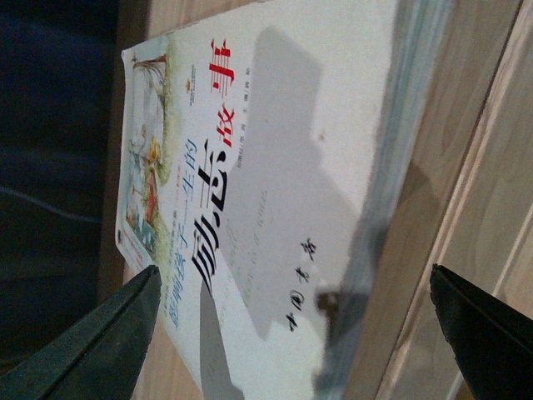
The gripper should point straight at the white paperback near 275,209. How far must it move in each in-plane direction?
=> Left: 0.2 inches; up: 0.9 inches.
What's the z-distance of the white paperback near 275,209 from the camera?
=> About 3.6 inches.
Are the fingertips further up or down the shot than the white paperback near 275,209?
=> Down.
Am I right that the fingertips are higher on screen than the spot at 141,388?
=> Yes.
